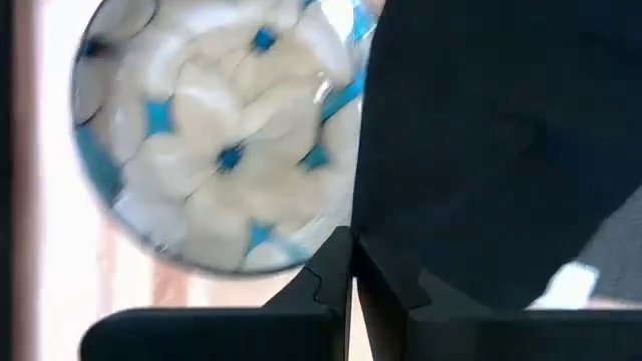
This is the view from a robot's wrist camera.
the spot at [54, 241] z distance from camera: 24.7 cm
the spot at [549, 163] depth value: 22.5 cm
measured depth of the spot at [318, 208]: 23.0 cm
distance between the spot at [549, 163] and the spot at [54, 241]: 37.0 cm
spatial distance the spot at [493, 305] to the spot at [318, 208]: 15.1 cm
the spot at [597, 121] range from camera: 22.2 cm
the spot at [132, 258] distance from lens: 24.9 cm
